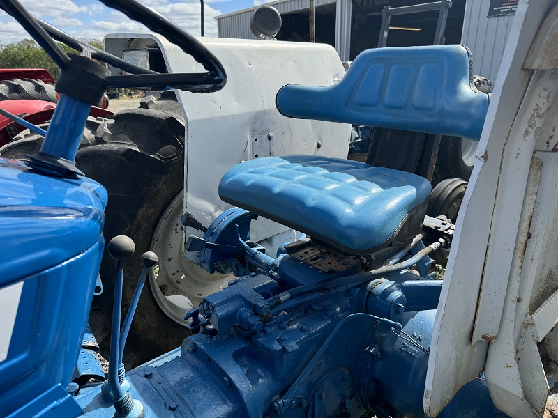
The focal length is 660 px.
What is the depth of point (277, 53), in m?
1.959
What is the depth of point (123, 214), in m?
1.743
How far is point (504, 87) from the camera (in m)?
1.097
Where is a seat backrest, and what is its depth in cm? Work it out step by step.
Position in the image: (399, 93)
Edge pixels: (275, 99), (485, 93)
Span in the image = √((485 − 275)² + (99 − 93)²) = 210 px
Actual span ≈ 54.6 cm
Distance from the camera = focal length × actual span ÷ span in the image = 660 × 54.6 ÷ 210 = 171.6 cm
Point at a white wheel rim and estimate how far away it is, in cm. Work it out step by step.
Position in the image: (179, 267)
Edge pixels: (172, 199), (185, 324)
Span in the image = √((185 − 172)² + (324 − 199)²) = 126 px
Actual span ≈ 36.4 cm
Distance from the camera = focal length × actual span ÷ span in the image = 660 × 36.4 ÷ 126 = 190.7 cm
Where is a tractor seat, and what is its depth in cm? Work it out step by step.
Position in the image: (361, 185)
Edge pixels: (277, 221), (470, 56)
Span in the image = √((470 − 277)² + (221 − 56)²) = 254 px
Actual span ≈ 61.7 cm
Distance from the camera = focal length × actual span ÷ span in the image = 660 × 61.7 ÷ 254 = 160.3 cm
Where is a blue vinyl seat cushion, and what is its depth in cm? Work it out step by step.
Position in the image: (328, 197)
Edge pixels: (221, 182), (422, 203)
Span in the image = √((422 − 221)² + (203 − 182)²) = 202 px
Actual span ≈ 45.0 cm
Distance from the camera = focal length × actual span ÷ span in the image = 660 × 45.0 ÷ 202 = 147.0 cm
